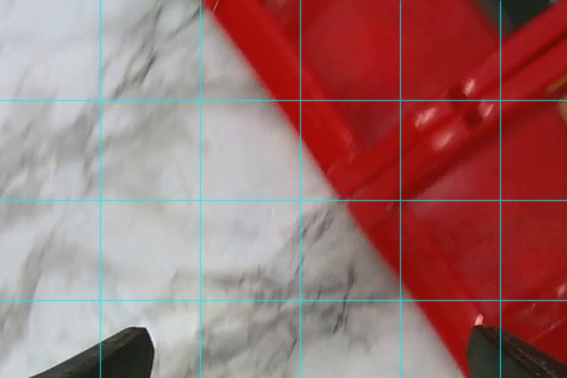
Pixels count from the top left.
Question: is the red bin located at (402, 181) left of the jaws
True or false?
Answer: False.

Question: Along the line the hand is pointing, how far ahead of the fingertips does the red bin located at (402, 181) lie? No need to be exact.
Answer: Roughly 9 cm ahead of the tips.

